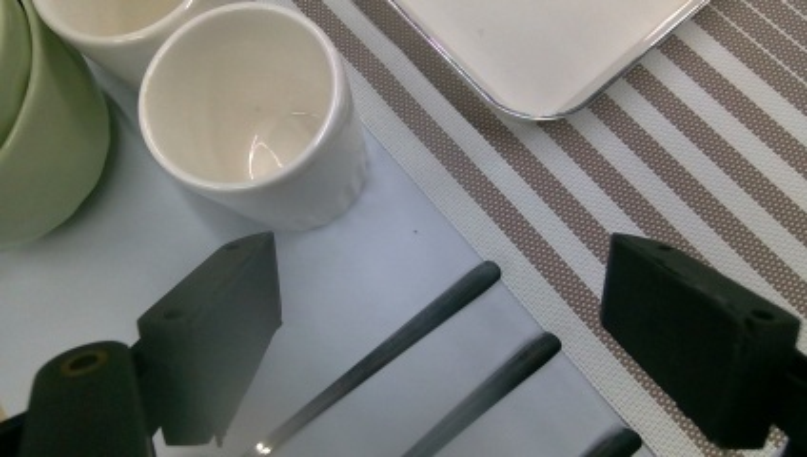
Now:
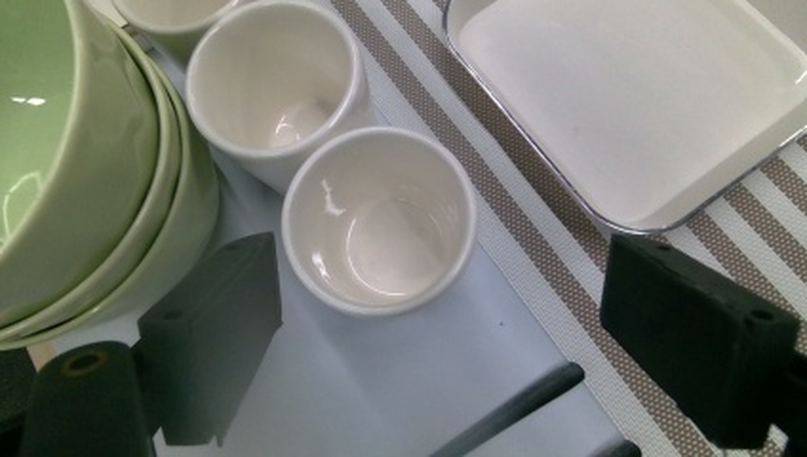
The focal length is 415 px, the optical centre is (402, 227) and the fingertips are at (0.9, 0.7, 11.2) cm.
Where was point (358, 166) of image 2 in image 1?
[233, 59]
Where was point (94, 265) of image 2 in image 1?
out of view
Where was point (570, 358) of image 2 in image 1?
[486, 258]
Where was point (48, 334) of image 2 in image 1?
out of view
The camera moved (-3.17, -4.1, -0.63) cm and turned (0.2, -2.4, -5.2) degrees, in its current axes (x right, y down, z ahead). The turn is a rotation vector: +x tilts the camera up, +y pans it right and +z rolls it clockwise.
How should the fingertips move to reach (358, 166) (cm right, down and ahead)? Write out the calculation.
Same point in image 1: (233, 59)
Lens distortion: small
Without the rotation = (233, 59) rotated by (-0.2, 2.4, 5.2) degrees = (269, 50)
Shift in y = 50 − 166 = -116 px
Pixels from centre = 50 − 227 = -177 px
Depth = (focal length × move down − pixels from centre × move ahead) / shift = (415 × (-4.1) − (-177) × (-0.63)) / (-116) = (-1701.5 − 111.51) / (-116) = -1813.01 / (-116) = 15.6 cm
Right of the camera = (x − centre x) × depth / focal length = (358 − 402) × 15.6 / 415 = -1.7 cm
Down from the camera = (y − centre y) × depth / focal length = (166 − 227) × 15.6 / 415 = -2.3 cm
Offset = (right, down, depth) − fingertips = (-1.7, -2.3, 15.6) − (0.9, 0.7, 11.2) = (-2.6, -3.0, 4.4) cm
Between the fingers? no
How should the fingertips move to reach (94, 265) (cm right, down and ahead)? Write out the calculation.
Same point in image 1: out of view, so can't triangulate
Depth ≈ 12.3 cm
Right of the camera = (x − centre x) × depth / focal length = (94 − 402) × 12.3 / 415 = -9.1 cm
Down from the camera = (y − centre y) × depth / focal length = (265 − 227) × 12.3 / 415 = 1.1 cm
Offset = (right, down, depth) − fingertips = (-9.1, 1.1, 12.3) − (0.9, 0.7, 11.2) = (-10.0, 0.4, 1.1) cm
Between the fingers? no
